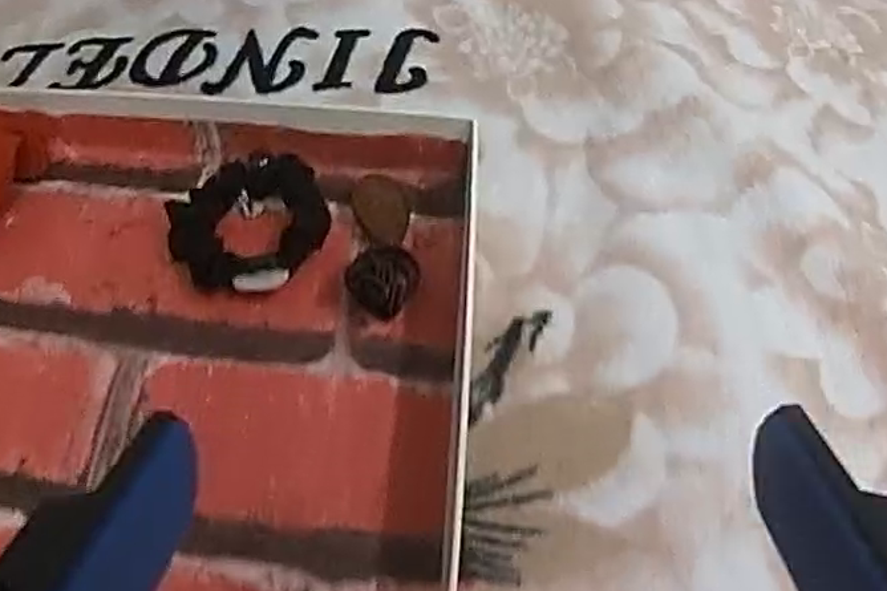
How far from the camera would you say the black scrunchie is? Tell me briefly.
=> It's about 33.5 cm away.
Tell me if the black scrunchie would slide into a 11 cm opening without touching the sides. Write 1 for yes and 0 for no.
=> 1
